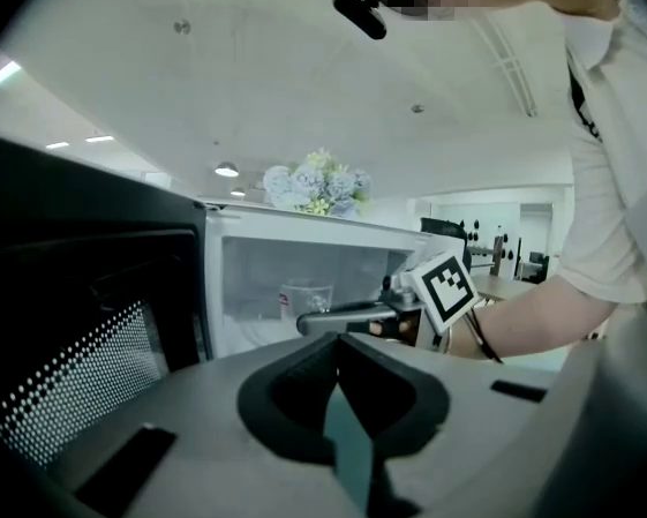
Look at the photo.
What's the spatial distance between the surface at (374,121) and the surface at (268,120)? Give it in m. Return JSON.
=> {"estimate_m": 2.17}
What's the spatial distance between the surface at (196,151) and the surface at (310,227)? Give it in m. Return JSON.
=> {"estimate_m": 5.15}
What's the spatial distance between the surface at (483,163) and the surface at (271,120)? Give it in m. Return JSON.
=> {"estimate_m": 4.29}
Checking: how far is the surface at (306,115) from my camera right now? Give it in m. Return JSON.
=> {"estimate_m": 2.79}
